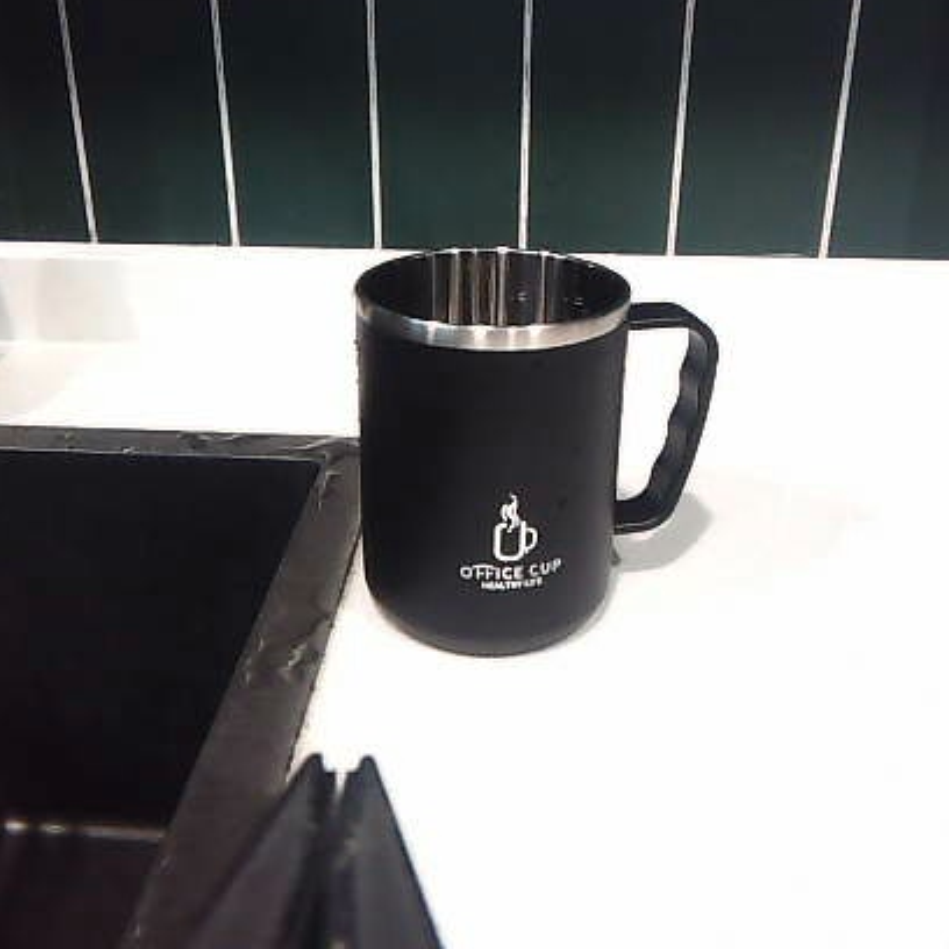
the black mug grip opening: 114 mm
Euclidean the black mug near (494, 454)–the sink near (17, 624): 297 mm
greater camera distance (the black mug, the sink): the sink
